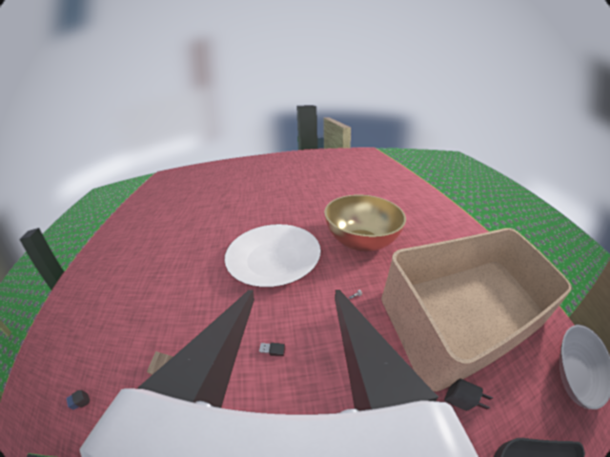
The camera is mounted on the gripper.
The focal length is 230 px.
which farther the bolt at (357, 293) or the charger at (465, 395): bolt
the USB stick at (273, 348) observed depth (millimetres): 248
farther from lens, the bin at (469, 301) or the bowl at (364, 222): bowl
